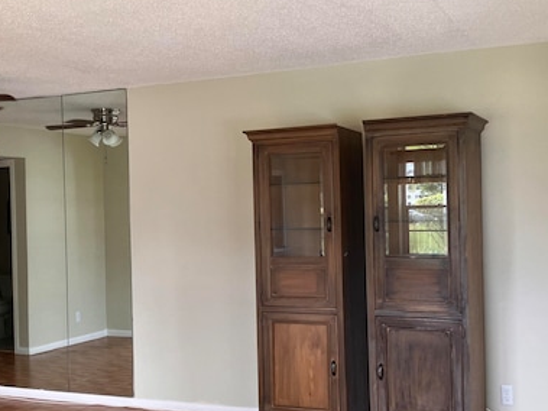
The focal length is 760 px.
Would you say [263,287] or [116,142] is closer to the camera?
[263,287]

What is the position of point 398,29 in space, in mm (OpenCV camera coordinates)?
(659, -930, 4071)

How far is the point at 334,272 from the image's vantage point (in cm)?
444

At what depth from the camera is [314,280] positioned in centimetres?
449

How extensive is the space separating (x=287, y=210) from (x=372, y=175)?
599 mm

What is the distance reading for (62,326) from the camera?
605cm

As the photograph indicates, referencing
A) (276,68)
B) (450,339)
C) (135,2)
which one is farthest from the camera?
(276,68)

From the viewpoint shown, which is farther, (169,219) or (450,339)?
(169,219)

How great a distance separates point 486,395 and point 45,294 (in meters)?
3.58

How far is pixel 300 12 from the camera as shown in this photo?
3.66m

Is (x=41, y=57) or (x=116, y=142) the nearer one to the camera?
(x=41, y=57)

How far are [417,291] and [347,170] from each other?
2.78 feet

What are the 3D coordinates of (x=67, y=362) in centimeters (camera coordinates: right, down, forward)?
(-164, 125, 599)

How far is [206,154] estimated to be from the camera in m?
5.37

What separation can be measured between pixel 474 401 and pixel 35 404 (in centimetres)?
338

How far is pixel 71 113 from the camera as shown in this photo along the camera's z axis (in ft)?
19.9

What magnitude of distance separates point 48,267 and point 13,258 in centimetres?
45

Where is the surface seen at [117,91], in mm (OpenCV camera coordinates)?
(-1168, -847, 5716)

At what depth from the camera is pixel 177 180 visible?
5480 mm

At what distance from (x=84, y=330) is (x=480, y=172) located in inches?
129

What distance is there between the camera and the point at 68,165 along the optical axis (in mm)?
6031

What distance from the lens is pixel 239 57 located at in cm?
465

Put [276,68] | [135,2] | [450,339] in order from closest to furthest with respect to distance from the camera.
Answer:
[135,2] → [450,339] → [276,68]
